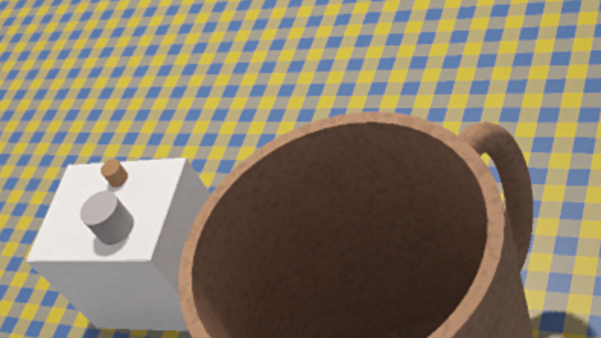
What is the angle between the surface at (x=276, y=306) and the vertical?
2 degrees

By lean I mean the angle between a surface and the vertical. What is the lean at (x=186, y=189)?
0 degrees

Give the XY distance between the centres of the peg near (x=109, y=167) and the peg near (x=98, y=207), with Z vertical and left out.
2.8cm

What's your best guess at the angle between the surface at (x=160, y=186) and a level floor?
0 degrees

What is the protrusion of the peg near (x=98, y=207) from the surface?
1.5cm

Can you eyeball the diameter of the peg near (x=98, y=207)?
1.8cm

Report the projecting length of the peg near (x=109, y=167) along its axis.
0.8cm

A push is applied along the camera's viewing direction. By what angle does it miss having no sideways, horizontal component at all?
45 degrees

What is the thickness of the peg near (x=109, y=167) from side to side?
1.0cm

